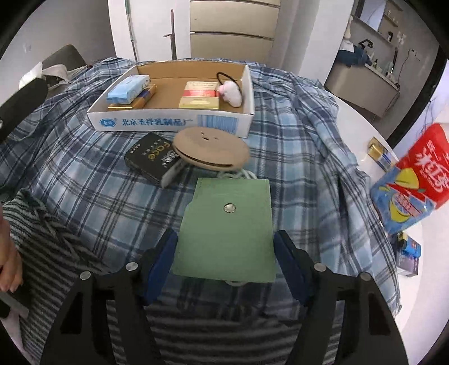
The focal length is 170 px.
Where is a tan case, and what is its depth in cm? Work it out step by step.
Location: (211, 148)
Edge pixels: (173, 139), (249, 158)
Span in pixels = sqrt((249 - 173)**2 + (158 - 139)**2) = 78 px
Physical span ~ 7.4 cm
Distance = focal length * physical span / span in pixels = 170 * 7.4 / 78 = 16.1 cm
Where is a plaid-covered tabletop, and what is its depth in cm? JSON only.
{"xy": [83, 179], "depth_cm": 17.1}
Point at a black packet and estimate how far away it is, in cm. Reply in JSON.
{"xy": [153, 157], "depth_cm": 16.9}
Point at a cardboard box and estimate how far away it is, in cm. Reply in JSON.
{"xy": [179, 121], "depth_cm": 19.9}
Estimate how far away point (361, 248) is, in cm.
12.7
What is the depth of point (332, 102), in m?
0.263
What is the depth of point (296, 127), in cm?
24.0
